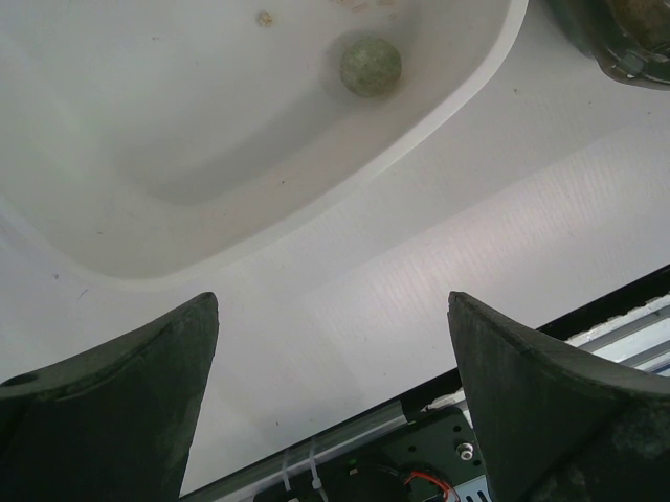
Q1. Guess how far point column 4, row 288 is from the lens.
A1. 0.29 m

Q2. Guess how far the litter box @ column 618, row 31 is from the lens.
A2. 0.19 m

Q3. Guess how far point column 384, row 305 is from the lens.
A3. 0.30 m

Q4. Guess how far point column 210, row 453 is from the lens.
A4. 0.34 m

